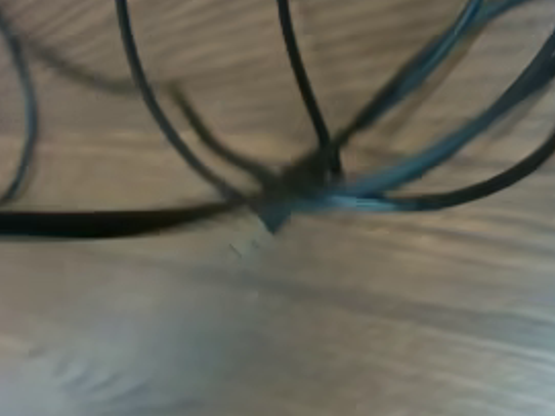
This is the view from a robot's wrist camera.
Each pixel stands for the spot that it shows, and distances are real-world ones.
point-to-point distance the spot at (492, 316)–the spot at (269, 126) ... 134 millimetres
the spot at (121, 248) depth from viewpoint ... 418 millimetres
nearer the camera, the spot at (211, 337) or the spot at (13, 205) ... the spot at (211, 337)
depth reading for the spot at (332, 87) ... 288 millimetres
